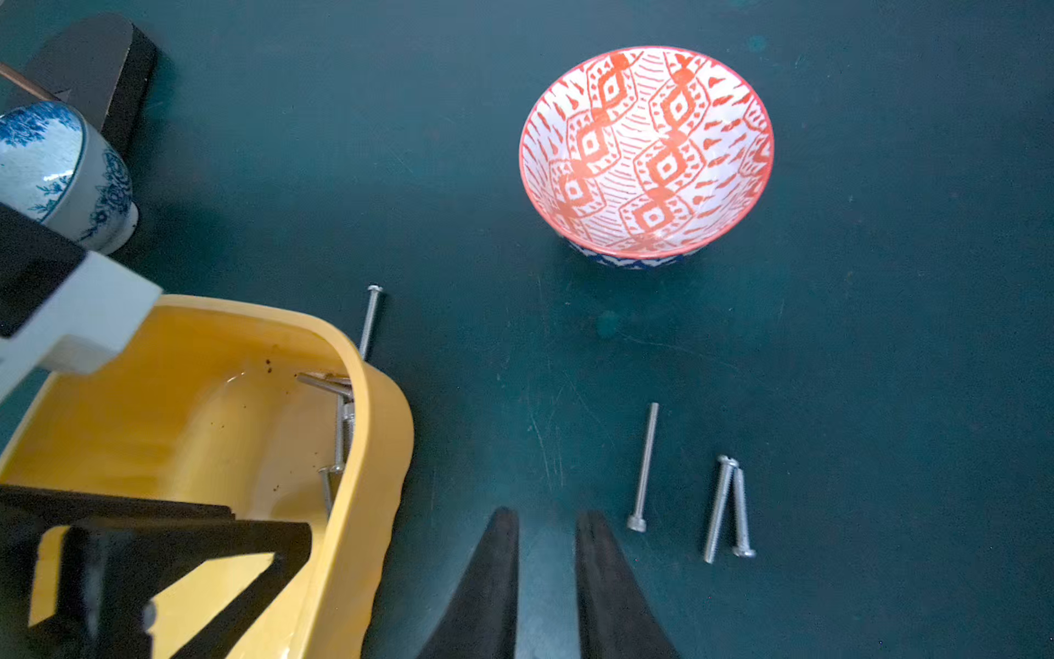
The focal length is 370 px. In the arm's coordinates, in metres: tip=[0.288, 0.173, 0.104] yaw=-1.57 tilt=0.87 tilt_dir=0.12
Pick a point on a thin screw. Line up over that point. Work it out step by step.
Thin screw: pixel (726, 461)
Going straight down, the gripper lands at: (563, 514)
Offset right in the image ≈ 0.078 m
Offset up in the image ≈ 0.022 m
Image right, in the arm's axes = (cos(yaw), sin(yaw)) = (cos(-1.57), sin(-1.57)) = (0.001, -1.000)
Image up, in the arm's axes = (-sin(yaw), cos(yaw)) = (1.000, 0.001)
Move = offset right × image right + offset up × image up = 0.078 × (0.001, -1.000) + 0.022 × (1.000, 0.001) = (0.022, -0.078) m
Goal = tip + move = (0.288, 0.173) + (0.022, -0.078) = (0.310, 0.095) m
Length of the move = √(0.022² + (-0.078)²) = 0.081 m
Already lined up (within 0.02 m)? 0.081 ≥ 0.02, so no
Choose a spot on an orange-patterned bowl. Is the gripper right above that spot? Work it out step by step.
Orange-patterned bowl: pixel (645, 143)
Going straight down, the gripper lands at: (563, 514)
Offset right in the image ≈ 0.056 m
Offset up in the image ≈ 0.193 m
Image right, in the arm's axes = (cos(yaw), sin(yaw)) = (cos(-1.57), sin(-1.57)) = (0.001, -1.000)
Image up, in the arm's axes = (-sin(yaw), cos(yaw)) = (1.000, 0.001)
Move = offset right × image right + offset up × image up = 0.056 × (0.001, -1.000) + 0.193 × (1.000, 0.001) = (0.193, -0.056) m
Goal = tip + move = (0.288, 0.173) + (0.193, -0.056) = (0.481, 0.117) m
Length of the move = √(0.193² + (-0.056)²) = 0.201 m
Lined up (within 0.02 m)? 0.201 ≥ 0.02, so no
